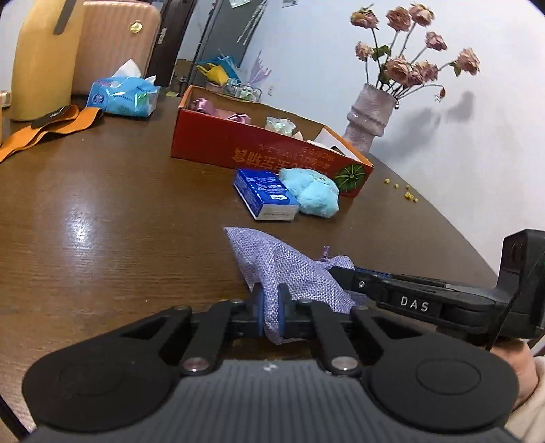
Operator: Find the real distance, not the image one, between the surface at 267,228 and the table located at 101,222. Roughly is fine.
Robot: 17 centimetres
